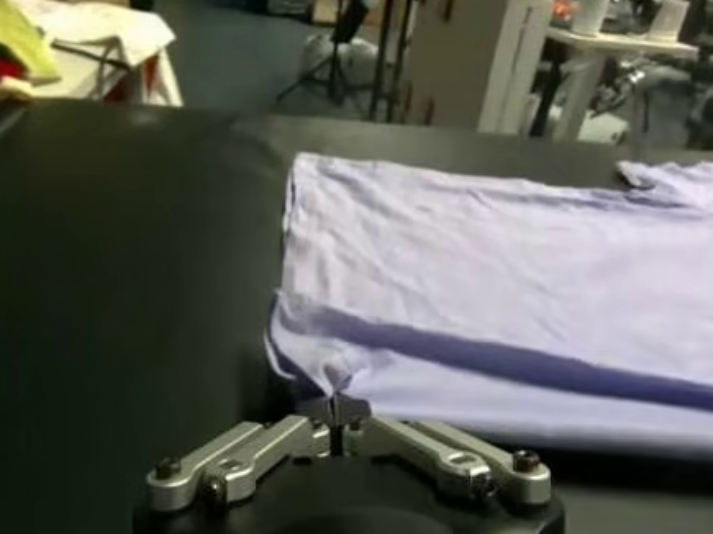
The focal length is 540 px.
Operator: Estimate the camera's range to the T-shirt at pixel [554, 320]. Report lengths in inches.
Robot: 13.0 inches
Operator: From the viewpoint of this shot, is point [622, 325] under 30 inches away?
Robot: Yes
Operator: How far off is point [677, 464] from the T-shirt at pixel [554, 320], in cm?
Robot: 9.9 centimetres
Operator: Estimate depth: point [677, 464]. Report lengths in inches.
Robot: 10.2 inches
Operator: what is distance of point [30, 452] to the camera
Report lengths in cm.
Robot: 19.7 centimetres
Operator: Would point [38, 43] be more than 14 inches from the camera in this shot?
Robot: Yes
